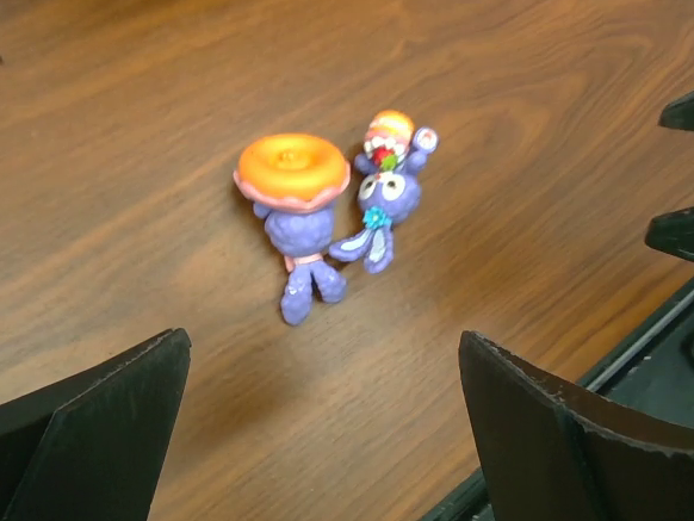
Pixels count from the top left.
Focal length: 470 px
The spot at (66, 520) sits 82 mm from the camera.
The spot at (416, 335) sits 285 mm from the camera.
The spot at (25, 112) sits 242 mm from the camera.
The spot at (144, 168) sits 254 mm from the camera.
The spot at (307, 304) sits 256 mm from the camera.
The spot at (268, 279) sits 265 mm from the camera.
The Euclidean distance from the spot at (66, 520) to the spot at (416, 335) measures 224 mm.
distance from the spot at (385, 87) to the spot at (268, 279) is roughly 147 mm
